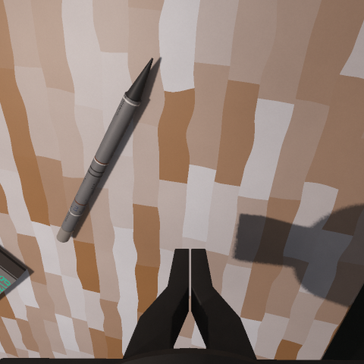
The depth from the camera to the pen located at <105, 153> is 154 mm.
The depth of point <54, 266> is 226 mm.
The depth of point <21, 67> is 150 mm.
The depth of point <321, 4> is 108 mm.
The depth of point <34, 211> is 200 mm.
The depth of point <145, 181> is 167 mm.
